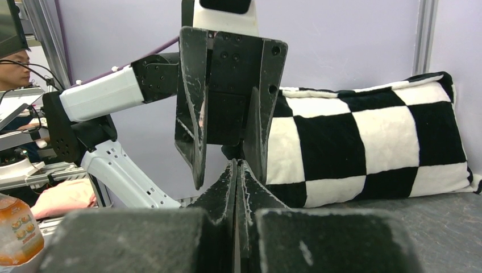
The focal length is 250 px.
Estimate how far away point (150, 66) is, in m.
0.307
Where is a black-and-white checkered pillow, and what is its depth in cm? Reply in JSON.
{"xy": [365, 144], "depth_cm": 57.7}
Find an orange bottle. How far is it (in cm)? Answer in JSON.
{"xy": [20, 234], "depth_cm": 57.0}
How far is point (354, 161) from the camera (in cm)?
57.5
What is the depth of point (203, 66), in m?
0.187
